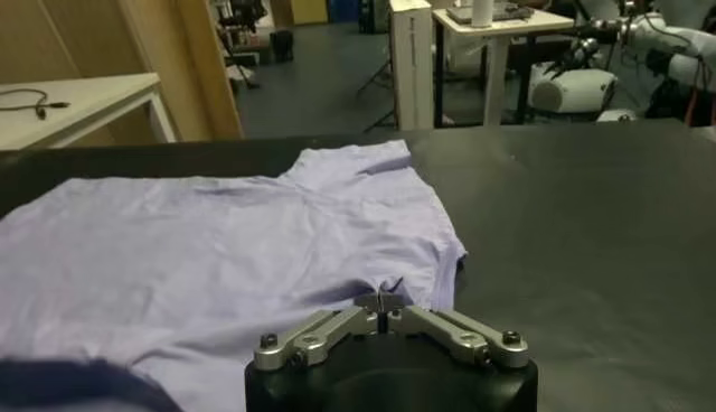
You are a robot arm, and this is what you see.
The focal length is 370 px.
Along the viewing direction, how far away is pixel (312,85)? 374.0 centimeters
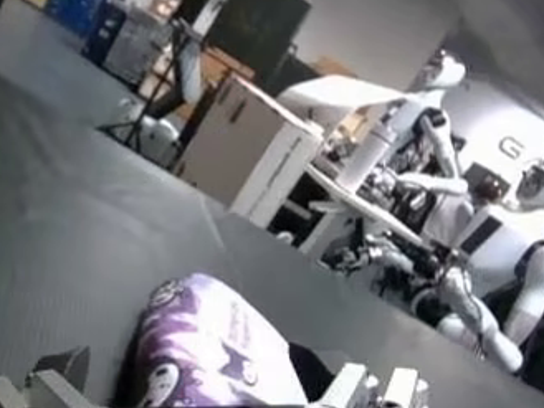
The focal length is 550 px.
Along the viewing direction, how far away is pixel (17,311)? 22.6 centimeters
